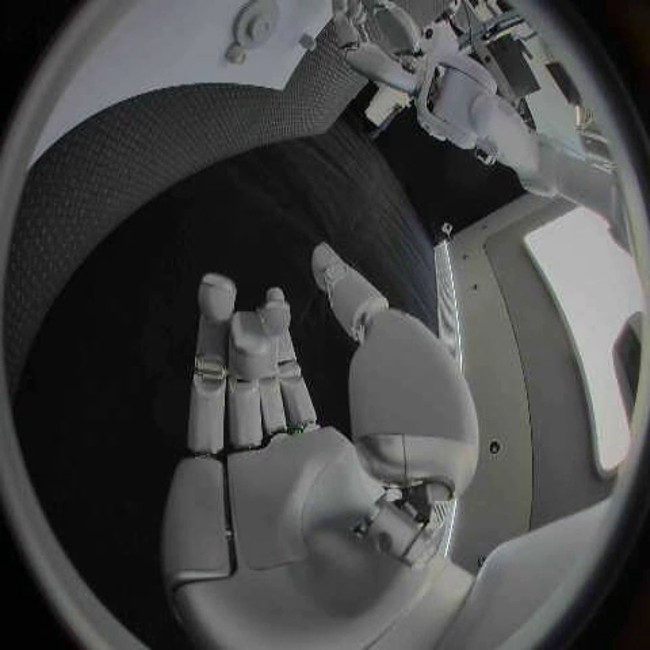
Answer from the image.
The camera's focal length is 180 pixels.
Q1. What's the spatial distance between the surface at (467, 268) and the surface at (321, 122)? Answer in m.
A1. 2.321 metres

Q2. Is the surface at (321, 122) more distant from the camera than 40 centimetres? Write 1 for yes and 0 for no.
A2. 1

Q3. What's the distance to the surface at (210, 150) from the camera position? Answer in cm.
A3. Roughly 23.3 centimetres from the viewpoint.

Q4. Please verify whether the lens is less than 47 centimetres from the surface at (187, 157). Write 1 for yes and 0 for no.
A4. 1

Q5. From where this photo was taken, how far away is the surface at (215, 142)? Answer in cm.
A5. Roughly 22.8 centimetres.

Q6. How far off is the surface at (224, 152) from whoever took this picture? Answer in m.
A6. 0.267 metres from the camera.

